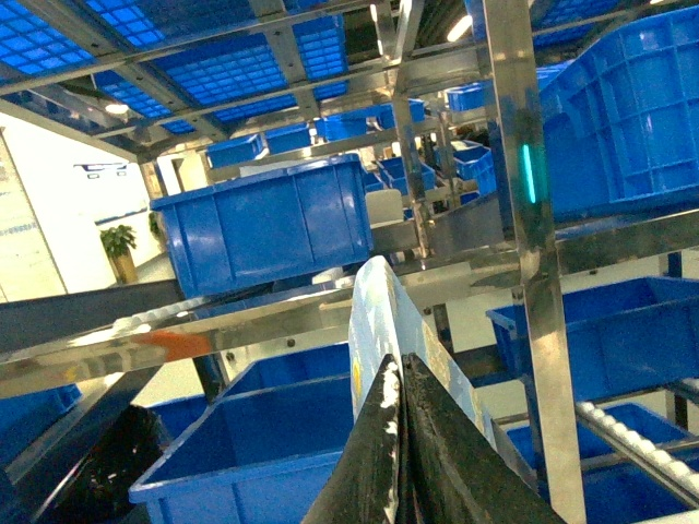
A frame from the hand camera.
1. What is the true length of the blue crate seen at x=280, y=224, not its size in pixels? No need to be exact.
~0.34 meters
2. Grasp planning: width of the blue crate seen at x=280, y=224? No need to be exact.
~0.17 meters
